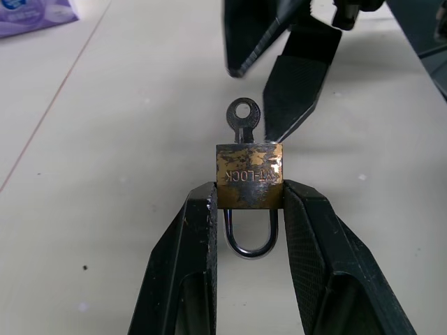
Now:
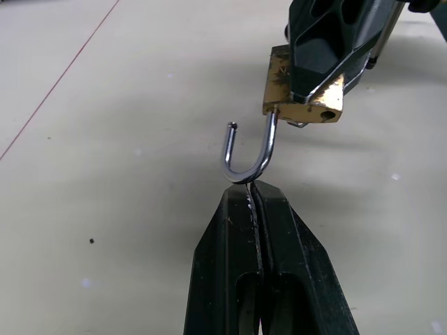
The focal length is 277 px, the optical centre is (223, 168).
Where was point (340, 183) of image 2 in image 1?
[320, 188]
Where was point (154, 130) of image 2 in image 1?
[138, 154]
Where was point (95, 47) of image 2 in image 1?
[77, 77]
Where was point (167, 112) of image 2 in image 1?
[149, 135]
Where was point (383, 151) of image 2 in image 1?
[360, 152]
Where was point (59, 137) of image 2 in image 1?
[48, 170]
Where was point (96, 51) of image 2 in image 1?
[79, 80]
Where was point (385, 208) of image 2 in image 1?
[365, 208]
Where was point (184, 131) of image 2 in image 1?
[167, 152]
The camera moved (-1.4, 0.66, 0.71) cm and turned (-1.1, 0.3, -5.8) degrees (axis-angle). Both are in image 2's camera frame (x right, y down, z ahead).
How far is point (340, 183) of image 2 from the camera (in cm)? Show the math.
Match in image 1: (320, 188)
Lens distortion: small
Without the rotation = (320, 188) rotated by (1.1, -0.3, 5.8) degrees = (316, 192)
Disparity in x = 316 - 340 = -24 px
Pixels from centre = 316 - 223 = 93 px
Depth = (focal length × move right - pixels from centre × move ahead) / disparity = (277 × (-1.4) - 93 × 0.71) / (-24) = (-387.8 - 66.03) / (-24) = -453.83 / (-24) = 18.9 cm
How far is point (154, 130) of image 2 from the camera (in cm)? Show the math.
Match in image 1: (138, 154)
Lens distortion: small
Without the rotation = (138, 154) rotated by (1.1, -0.3, 5.8) degrees = (138, 140)
Disparity in x = 138 - 154 = -16 px
Pixels from centre = 138 - 223 = -85 px
Depth = (focal length × move right - pixels from centre × move ahead) / disparity = (277 × (-1.4) - (-85) × 0.71) / (-16) = (-387.8 - (-60.35)) / (-16) = -327.45 / (-16) = 20.5 cm
